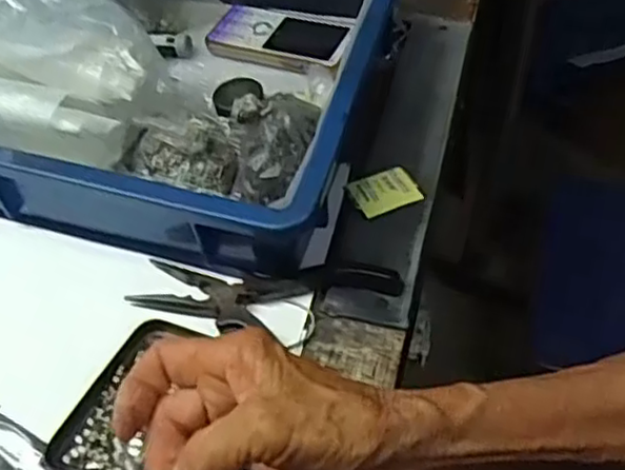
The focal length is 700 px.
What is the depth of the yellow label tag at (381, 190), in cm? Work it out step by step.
Edges: (354, 204), (416, 182)
True size: about 4.5 cm
Size in the image = sqrt((416 - 354)^2 + (204 - 182)^2) = 66 px
Depth = focal length * true size / size in the image = 700 * 4.5 / 66 = 47.7 cm
